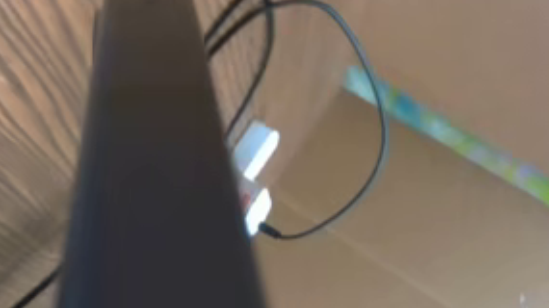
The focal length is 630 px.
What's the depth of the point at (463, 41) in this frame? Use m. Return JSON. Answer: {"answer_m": 0.838}
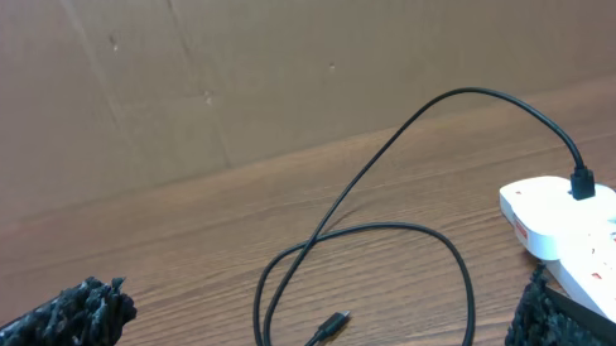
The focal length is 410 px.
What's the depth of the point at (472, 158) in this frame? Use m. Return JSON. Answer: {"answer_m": 0.483}
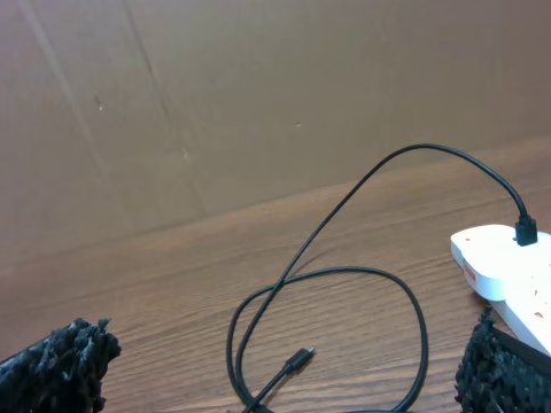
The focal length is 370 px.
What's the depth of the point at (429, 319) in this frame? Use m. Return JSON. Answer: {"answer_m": 0.322}
